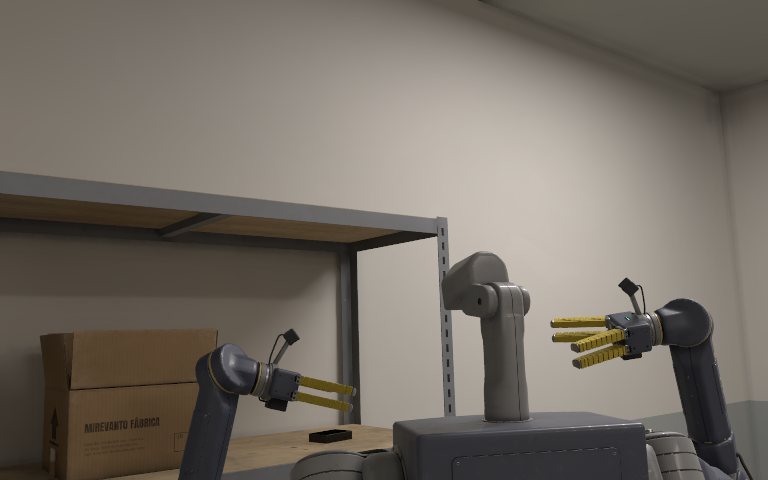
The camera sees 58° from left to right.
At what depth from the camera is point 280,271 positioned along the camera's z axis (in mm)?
2064

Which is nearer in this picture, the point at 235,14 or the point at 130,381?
the point at 130,381

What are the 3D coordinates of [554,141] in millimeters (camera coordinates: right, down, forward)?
(723, -417, 2965)

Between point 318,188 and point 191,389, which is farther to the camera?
point 318,188

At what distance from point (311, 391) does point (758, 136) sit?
9.793 feet

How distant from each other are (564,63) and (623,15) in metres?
0.304

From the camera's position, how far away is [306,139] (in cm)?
218.1

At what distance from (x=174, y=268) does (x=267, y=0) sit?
0.887m

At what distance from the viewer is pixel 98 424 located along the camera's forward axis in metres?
1.367

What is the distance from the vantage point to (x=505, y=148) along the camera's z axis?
108.76 inches

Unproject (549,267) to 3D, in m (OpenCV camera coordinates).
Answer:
(0.671, 0.112, 2.838)

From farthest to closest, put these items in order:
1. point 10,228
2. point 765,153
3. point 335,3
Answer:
1. point 765,153
2. point 335,3
3. point 10,228

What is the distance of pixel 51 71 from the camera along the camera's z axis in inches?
68.27

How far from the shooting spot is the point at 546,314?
2789mm

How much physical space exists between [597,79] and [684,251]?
0.997m

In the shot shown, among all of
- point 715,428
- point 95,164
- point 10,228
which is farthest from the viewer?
point 95,164

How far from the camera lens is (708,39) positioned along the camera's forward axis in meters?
3.214

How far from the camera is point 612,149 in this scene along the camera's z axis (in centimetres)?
322.9

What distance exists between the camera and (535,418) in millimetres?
966

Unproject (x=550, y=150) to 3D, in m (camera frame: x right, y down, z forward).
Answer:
(0.700, -0.376, 2.940)

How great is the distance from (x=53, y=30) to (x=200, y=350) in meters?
0.910

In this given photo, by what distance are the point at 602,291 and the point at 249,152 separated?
68.42 inches

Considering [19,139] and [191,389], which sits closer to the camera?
[191,389]
